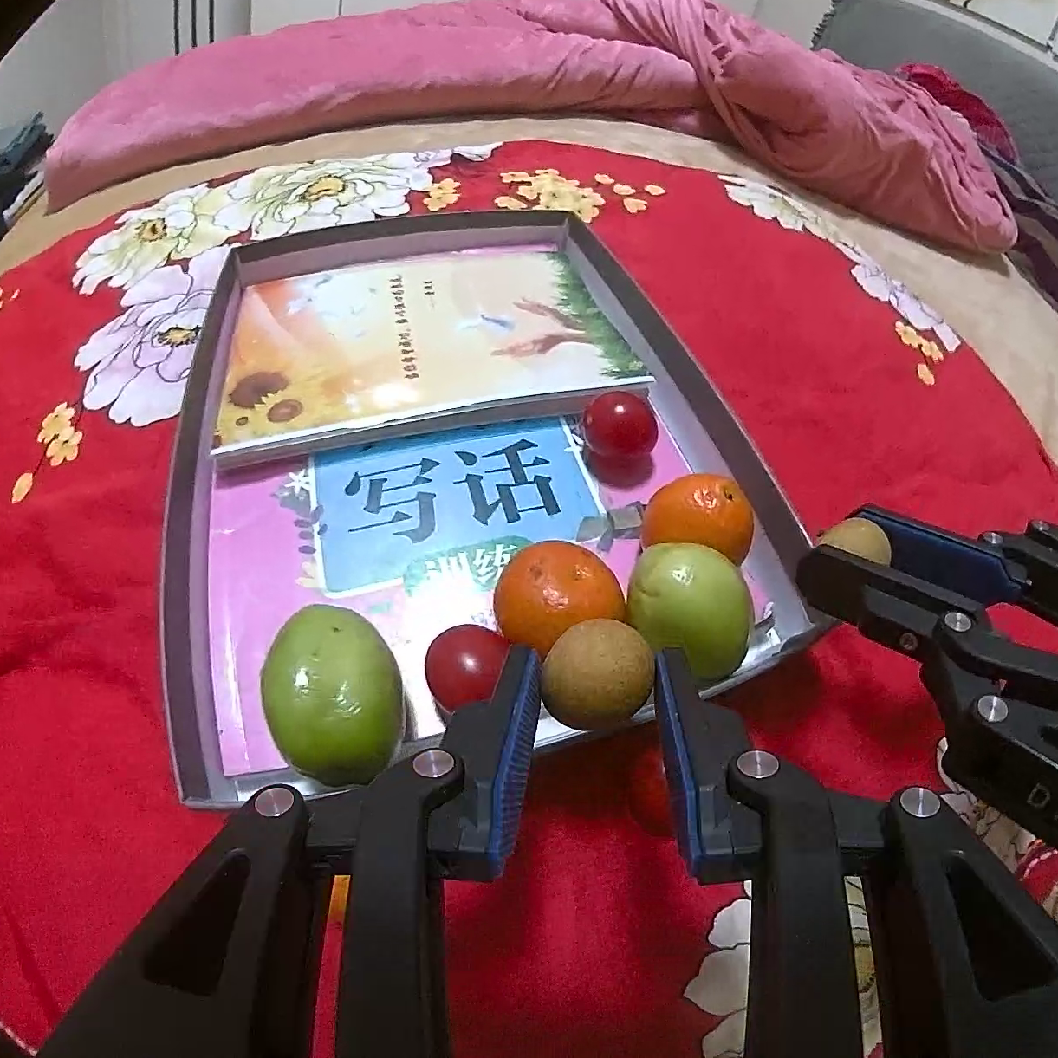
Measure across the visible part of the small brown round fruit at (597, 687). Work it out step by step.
Actual span ≈ 2.5 cm
Opposite edges: (597, 619), (597, 730)
Span in pixels = 730 - 619 = 111 px
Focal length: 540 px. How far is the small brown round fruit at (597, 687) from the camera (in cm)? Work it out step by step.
Depth = focal length * actual span / span in pixels = 540 * 2.5 / 111 = 12.2 cm
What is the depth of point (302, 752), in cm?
11.6
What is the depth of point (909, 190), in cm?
53.1
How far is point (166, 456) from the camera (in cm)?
18.3
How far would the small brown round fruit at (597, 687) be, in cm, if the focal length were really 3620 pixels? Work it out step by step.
Depth = focal length * actual span / span in pixels = 3620 * 2.5 / 111 = 81.5 cm
